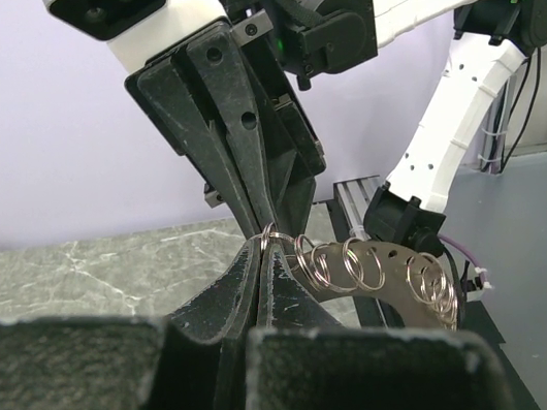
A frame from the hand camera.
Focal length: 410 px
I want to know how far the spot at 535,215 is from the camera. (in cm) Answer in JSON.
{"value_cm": 64.1}
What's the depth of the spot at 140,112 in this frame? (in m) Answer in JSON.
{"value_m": 0.701}
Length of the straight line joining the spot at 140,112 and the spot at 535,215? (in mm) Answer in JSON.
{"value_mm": 680}
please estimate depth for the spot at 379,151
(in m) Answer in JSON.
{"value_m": 0.780}
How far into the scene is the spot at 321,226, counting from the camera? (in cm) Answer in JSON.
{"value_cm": 71.0}
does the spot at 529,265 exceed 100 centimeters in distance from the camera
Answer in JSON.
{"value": false}
